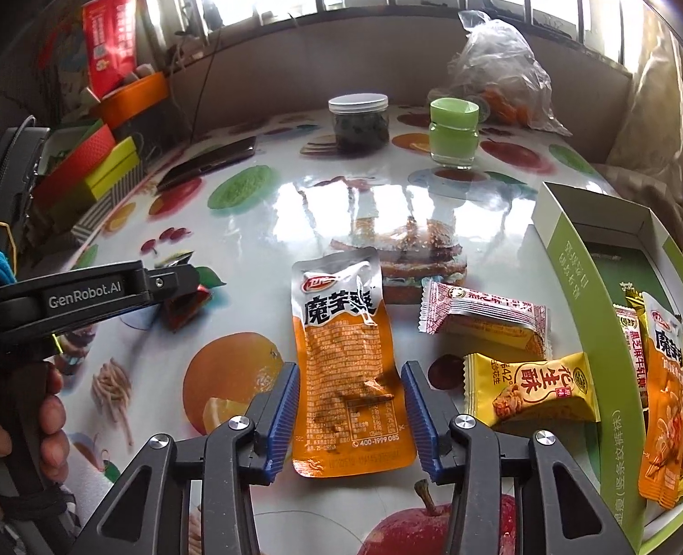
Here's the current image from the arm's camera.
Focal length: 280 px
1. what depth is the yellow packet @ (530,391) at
8.7 centimetres
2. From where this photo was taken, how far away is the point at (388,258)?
17.5 centimetres
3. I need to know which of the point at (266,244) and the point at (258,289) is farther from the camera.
The point at (266,244)
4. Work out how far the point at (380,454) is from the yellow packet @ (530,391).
6.8 centimetres
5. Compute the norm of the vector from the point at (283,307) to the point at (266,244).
6.4 centimetres
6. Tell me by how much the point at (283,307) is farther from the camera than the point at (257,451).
9.4 centimetres
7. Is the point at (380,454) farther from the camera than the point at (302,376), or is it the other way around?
The point at (302,376)
